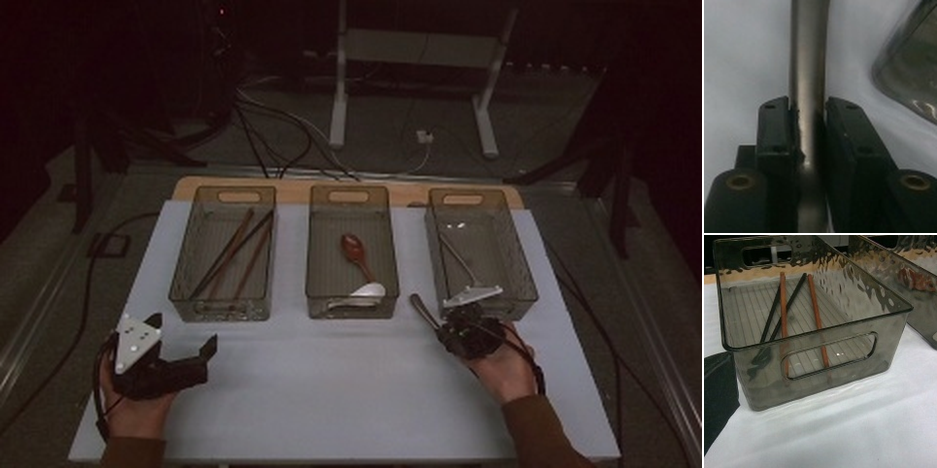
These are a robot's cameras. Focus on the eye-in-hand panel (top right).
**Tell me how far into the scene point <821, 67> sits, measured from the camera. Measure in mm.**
I'd say 108 millimetres.

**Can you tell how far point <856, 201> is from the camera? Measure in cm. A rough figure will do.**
8 centimetres from the camera.

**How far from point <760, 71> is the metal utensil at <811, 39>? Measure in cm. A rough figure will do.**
Close to 3 centimetres.

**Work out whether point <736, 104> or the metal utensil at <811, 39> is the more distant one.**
Point <736, 104> is further.

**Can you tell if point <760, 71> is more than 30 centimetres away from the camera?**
no

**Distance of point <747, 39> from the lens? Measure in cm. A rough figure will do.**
14 centimetres from the camera.

